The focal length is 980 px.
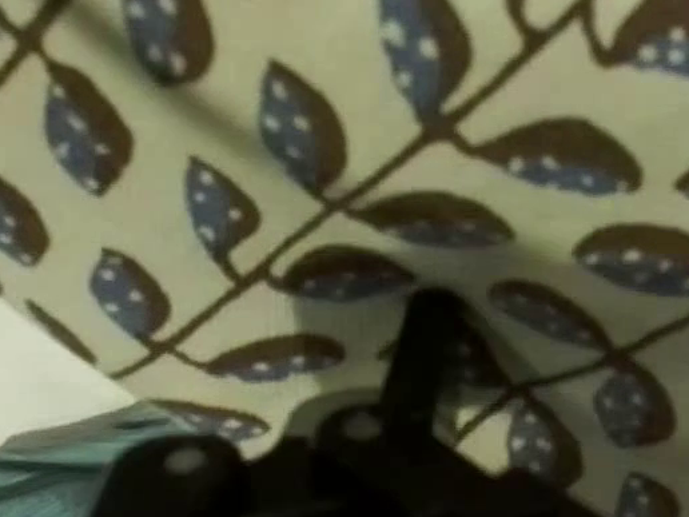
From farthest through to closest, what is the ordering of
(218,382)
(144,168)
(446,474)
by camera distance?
(218,382) > (144,168) > (446,474)

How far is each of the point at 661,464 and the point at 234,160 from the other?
0.078m

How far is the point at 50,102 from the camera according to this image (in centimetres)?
13.4

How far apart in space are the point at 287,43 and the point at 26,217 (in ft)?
0.175

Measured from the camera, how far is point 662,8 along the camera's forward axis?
10.2cm

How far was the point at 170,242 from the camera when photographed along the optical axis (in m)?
0.146

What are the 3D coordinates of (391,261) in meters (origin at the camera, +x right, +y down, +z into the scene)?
(0.007, 0.000, 0.138)

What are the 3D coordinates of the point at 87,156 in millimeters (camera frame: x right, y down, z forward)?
(-33, -14, 139)

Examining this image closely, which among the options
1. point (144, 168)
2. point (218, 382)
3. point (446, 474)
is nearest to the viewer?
point (446, 474)

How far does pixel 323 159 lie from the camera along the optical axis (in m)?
0.128

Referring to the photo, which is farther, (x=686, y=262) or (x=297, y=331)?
(x=297, y=331)

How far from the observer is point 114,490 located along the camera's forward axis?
0.109 meters

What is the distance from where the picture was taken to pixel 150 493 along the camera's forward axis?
0.108 m

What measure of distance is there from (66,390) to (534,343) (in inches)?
7.39

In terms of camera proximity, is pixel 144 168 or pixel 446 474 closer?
pixel 446 474

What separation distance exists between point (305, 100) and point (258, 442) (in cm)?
7.0

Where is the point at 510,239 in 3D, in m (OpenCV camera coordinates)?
(0.022, -0.002, 0.128)

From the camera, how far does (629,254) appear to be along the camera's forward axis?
123 millimetres

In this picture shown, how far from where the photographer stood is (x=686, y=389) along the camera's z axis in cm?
13.6

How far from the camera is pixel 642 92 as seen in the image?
0.108 metres

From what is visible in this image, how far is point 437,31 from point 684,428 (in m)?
0.072

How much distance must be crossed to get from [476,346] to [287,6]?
0.193 feet

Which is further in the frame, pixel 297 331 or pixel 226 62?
pixel 297 331
